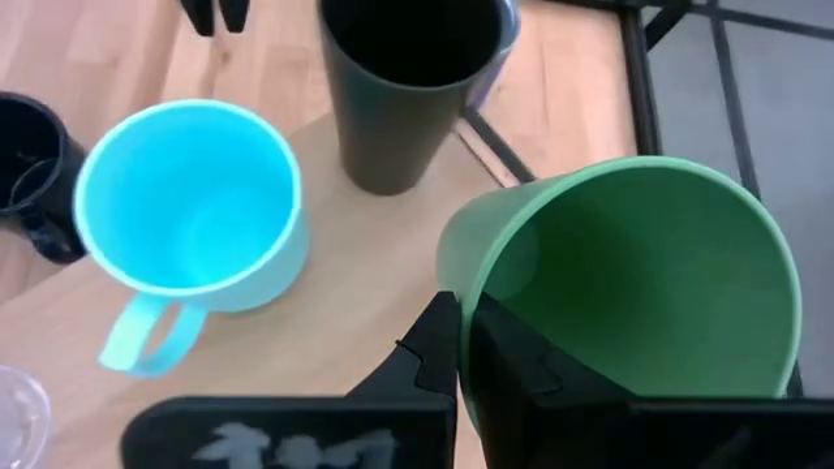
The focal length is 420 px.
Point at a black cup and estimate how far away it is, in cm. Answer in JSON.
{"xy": [42, 155], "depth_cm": 36.6}
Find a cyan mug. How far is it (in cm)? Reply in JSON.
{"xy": [189, 213], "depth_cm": 24.1}
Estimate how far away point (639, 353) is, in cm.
13.5
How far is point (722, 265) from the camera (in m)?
0.12
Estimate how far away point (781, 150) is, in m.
1.69
